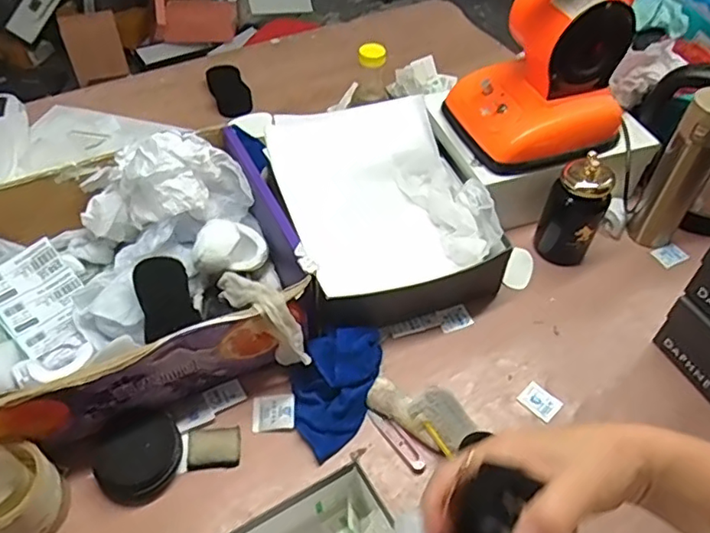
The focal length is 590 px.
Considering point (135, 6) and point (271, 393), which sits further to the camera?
point (135, 6)

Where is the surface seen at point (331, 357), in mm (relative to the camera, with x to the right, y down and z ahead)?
(-27, 107, 696)

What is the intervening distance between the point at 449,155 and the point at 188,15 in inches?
70.96

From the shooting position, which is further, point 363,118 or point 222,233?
point 363,118

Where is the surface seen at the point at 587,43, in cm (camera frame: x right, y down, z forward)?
(29.2, -28.0, 74.4)

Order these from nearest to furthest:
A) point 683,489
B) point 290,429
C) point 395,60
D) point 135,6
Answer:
point 683,489
point 290,429
point 395,60
point 135,6

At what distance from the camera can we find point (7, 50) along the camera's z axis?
2.22 m

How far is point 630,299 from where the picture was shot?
81.4 centimetres

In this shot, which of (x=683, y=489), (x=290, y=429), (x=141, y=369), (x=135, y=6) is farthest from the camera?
(x=135, y=6)

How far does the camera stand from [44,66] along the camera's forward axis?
2.26m

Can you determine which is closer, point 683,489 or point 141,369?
point 683,489

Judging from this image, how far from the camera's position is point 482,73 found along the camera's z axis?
0.82 meters

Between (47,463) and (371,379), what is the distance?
356 mm

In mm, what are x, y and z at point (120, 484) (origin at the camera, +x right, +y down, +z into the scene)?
(-250, 232, 632)

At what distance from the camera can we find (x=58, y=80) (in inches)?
89.52

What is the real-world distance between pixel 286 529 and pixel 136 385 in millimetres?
220

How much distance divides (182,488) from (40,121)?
2.422 ft

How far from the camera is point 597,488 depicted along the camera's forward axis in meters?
0.32

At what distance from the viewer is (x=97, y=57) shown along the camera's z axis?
2.11 m

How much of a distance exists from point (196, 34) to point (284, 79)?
1.31m

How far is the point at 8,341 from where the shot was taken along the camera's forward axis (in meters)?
0.72

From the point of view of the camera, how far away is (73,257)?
790 millimetres

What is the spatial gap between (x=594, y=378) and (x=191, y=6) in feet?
6.97
